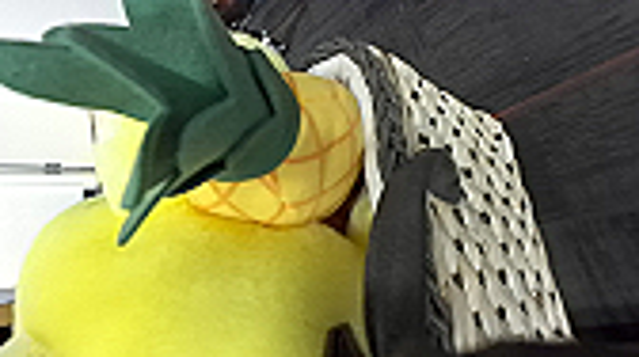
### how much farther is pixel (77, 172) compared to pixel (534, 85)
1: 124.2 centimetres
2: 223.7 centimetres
2

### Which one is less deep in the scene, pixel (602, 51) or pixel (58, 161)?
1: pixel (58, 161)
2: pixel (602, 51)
2

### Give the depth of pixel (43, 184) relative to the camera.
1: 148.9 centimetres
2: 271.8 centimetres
2

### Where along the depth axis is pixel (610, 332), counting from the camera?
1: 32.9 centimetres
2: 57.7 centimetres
2

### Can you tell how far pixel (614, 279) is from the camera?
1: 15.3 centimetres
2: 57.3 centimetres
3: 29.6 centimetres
2

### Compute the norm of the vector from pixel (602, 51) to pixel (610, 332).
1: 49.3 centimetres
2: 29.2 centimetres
1

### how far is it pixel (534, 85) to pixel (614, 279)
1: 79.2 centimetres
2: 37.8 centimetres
2

